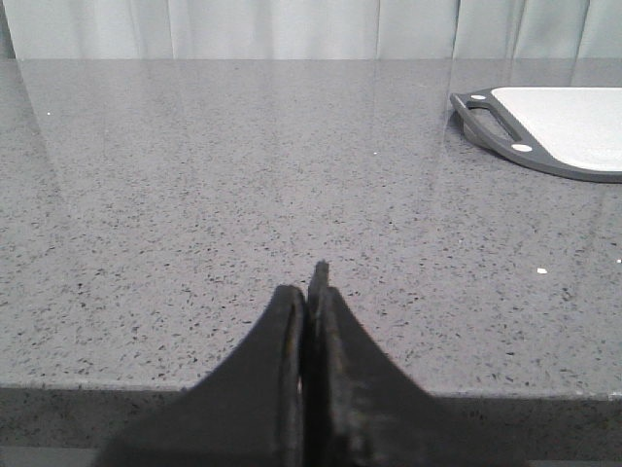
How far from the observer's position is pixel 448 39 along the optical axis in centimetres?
72.5

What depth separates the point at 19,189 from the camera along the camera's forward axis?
0.349 m

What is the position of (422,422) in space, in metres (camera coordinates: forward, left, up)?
(0.065, -0.015, -0.028)

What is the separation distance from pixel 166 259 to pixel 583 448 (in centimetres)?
21.4

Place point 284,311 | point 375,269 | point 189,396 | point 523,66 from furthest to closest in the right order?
point 523,66 → point 375,269 → point 284,311 → point 189,396

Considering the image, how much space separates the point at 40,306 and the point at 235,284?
0.304 feet

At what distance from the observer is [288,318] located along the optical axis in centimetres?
10.1

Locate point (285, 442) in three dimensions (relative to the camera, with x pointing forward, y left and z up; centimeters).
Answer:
(6.5, 0.4, -3.1)

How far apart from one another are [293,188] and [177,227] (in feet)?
0.290

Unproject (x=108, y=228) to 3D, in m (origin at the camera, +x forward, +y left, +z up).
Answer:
(0.297, 0.126, -0.010)

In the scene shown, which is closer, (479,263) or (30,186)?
(479,263)

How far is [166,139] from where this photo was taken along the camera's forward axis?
1.436ft

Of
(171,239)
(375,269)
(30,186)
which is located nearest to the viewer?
(375,269)

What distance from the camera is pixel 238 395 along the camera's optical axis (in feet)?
0.226

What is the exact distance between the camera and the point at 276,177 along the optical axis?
0.360m

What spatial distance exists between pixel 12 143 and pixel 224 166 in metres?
0.209

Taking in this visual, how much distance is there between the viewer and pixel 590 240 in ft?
0.901

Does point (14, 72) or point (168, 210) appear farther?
point (14, 72)

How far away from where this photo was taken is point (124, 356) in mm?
201

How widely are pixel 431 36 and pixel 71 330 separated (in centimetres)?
66.5

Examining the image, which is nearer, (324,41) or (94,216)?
(94,216)

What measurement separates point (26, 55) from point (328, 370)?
860 millimetres

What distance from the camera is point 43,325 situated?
219mm
